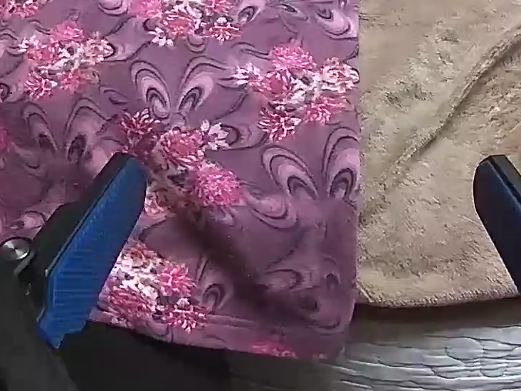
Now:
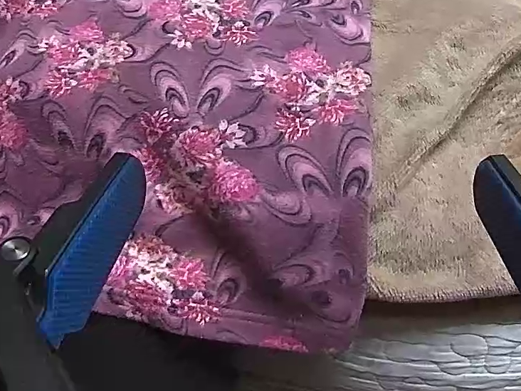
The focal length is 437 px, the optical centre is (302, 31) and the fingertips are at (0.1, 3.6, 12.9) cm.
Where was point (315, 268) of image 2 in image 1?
[302, 273]
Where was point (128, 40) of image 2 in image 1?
[108, 39]
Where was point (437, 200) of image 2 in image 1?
[428, 201]
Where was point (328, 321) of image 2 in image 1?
[316, 327]
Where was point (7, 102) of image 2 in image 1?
out of view
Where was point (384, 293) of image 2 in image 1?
[375, 297]
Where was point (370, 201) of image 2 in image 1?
[358, 203]
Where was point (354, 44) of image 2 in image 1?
[341, 39]
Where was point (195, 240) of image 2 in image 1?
[178, 244]
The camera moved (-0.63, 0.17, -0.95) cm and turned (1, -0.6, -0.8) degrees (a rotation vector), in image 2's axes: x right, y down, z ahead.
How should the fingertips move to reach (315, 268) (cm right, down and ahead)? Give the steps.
Match in image 1: (302, 273)
Lens distortion: significant, but it mostly cancels in the depth
Without the rotation = (302, 273) rotated by (-1, 0.6, 0.8) degrees = (303, 283)
Shift in y = 283 - 268 = 15 px
Pixels from centre = 283 - 31 = 252 px
Depth = (focal length * move down - pixels from centre * move ahead) / shift = (437 * 0.17 - 252 * (-0.95)) / 15 = (74.29 - (-239.4)) / 15 = 313.69 / 15 = 20.9 cm
Right of the camera: about 0.7 cm
Down from the camera: about 12.7 cm
From the fingertips = (right, down, depth) - fingertips = (0.7, 12.7, 20.9) - (0.1, 3.6, 12.9) = (0.6, 9.1, 8.0) cm
Between the fingers? no
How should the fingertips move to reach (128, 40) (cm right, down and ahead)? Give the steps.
Match in image 1: (108, 39)
Lens distortion: too large to triangulate
Estimated depth: about 25.4 cm
Right of the camera: about -10.7 cm
Down from the camera: about 0.6 cm
From the fingertips = (right, down, depth) - fingertips = (-10.7, 0.6, 25.4) - (0.1, 3.6, 12.9) = (-10.8, -3.0, 12.5) cm
Between the fingers? no
